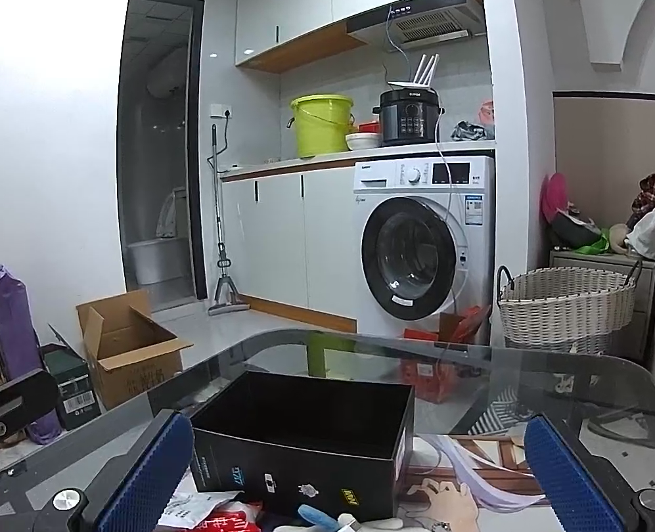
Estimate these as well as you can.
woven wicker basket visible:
Yes
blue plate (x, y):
No blue plate visible
